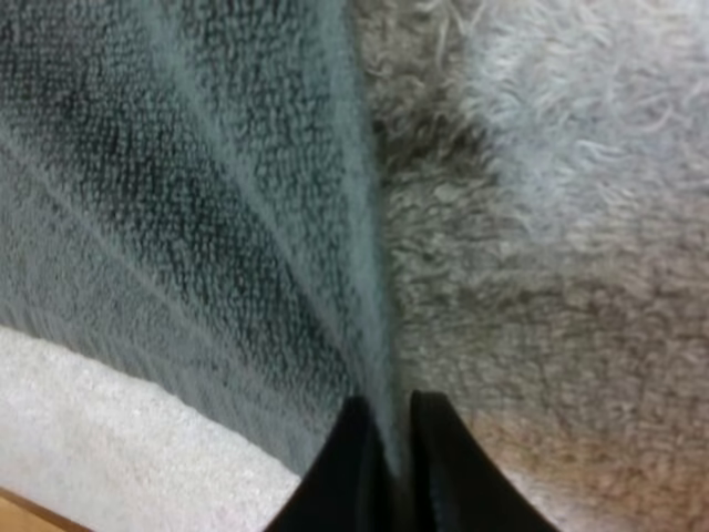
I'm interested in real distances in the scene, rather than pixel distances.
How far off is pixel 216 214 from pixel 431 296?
49mm

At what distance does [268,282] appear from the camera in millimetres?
140

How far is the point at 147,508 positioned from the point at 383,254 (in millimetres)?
162

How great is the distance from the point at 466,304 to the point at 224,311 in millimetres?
57

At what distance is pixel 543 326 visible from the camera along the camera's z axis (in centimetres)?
11.7

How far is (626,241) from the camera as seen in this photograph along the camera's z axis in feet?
0.336

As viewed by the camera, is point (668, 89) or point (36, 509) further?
point (36, 509)

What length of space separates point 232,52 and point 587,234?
0.067 meters

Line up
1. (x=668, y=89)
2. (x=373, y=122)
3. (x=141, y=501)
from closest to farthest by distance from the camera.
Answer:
(x=668, y=89), (x=373, y=122), (x=141, y=501)

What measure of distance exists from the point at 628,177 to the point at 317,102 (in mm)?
51

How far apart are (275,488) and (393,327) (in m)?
0.078

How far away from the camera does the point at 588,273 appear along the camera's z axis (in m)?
0.108

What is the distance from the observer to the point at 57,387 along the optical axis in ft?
0.775

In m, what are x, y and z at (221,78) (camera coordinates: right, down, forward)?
(-0.025, -0.035, 0.121)

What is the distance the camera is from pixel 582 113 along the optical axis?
0.322 ft

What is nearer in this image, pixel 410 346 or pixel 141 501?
pixel 410 346

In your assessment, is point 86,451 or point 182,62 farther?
point 86,451

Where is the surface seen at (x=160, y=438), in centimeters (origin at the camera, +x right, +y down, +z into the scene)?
(-6.3, 5.0, 21.0)

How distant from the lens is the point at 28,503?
28.7cm

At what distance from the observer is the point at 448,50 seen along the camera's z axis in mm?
106

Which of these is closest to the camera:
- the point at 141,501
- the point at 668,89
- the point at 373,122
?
the point at 668,89

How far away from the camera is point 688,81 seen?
0.295 feet

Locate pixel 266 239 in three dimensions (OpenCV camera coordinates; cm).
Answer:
(-1.9, -0.7, 13.5)
